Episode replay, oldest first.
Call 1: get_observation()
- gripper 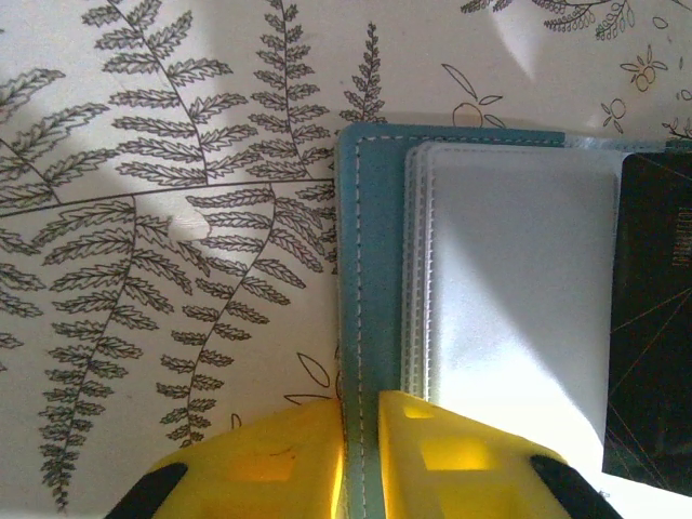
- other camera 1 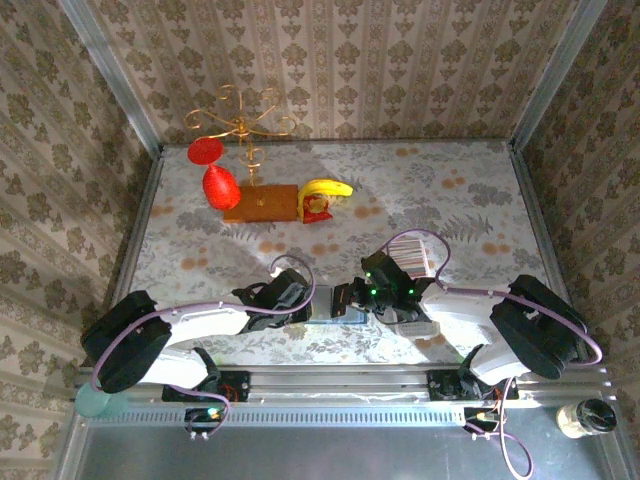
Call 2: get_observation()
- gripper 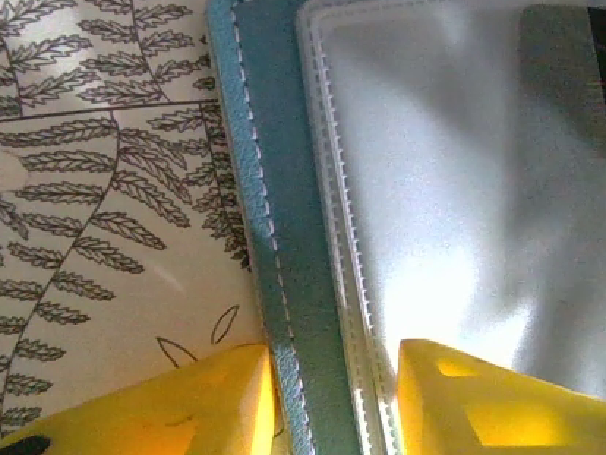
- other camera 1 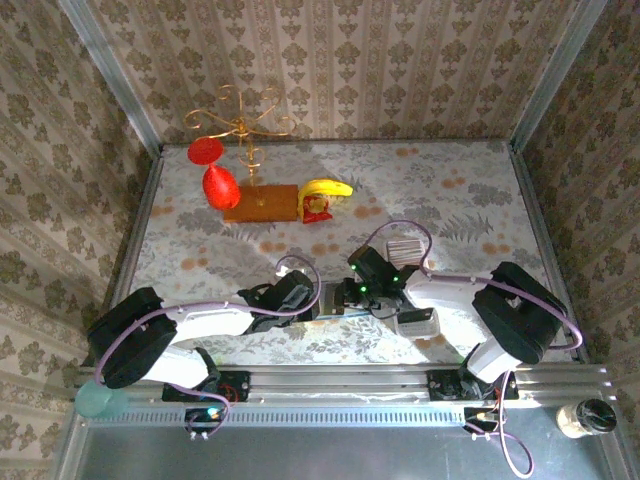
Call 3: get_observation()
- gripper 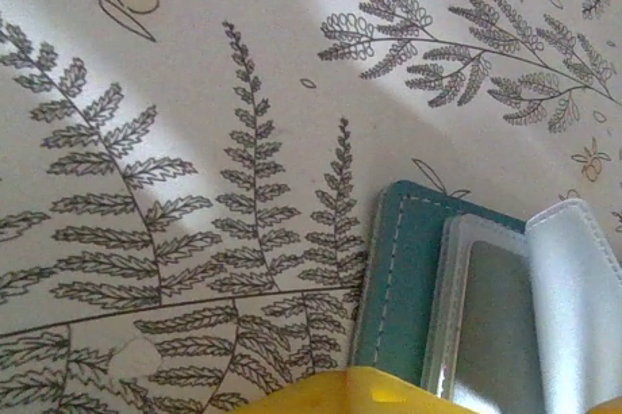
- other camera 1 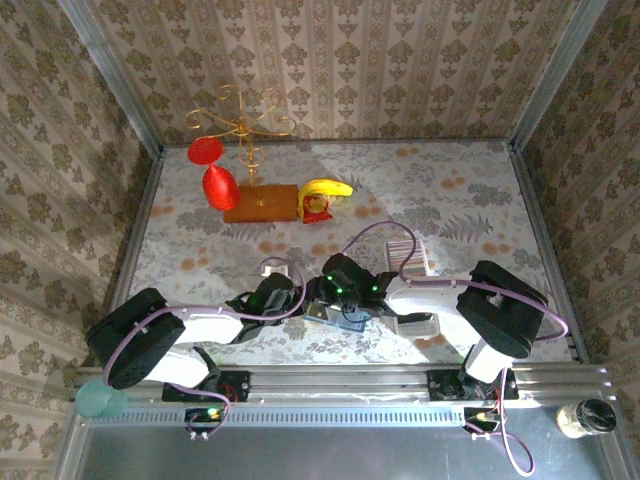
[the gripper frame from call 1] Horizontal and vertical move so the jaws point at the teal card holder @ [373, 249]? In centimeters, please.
0.3 centimetres to the right; 3.5 centimetres up.

